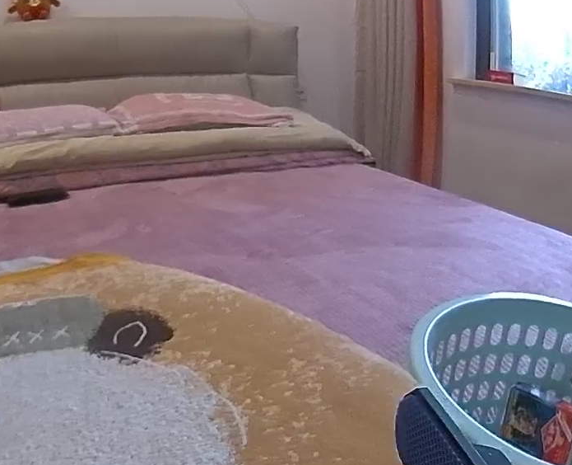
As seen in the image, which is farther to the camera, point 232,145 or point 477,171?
point 477,171

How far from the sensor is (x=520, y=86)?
1964 mm

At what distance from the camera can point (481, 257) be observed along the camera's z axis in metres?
1.065

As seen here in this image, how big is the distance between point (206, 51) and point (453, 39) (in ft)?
3.915

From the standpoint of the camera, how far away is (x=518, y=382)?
458 mm

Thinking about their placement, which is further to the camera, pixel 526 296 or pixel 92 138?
pixel 92 138

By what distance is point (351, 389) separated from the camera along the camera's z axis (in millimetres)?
271

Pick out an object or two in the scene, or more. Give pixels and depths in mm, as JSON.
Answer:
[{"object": "panda blanket", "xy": [72, 454], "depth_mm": 205}]

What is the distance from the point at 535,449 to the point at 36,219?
1.194 metres

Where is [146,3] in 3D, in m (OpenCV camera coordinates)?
(-0.627, -1.108, 2.194)

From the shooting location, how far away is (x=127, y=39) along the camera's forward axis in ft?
6.674

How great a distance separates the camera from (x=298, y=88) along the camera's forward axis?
2.550 m

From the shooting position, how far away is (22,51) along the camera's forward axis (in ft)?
5.940

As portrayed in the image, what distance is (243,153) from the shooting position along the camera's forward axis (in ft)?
5.900

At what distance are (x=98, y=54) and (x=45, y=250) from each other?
1.319 meters

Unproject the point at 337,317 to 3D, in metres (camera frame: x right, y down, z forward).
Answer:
(0.081, 0.129, 0.767)

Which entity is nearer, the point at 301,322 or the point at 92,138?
the point at 301,322

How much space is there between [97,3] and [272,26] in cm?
86.6
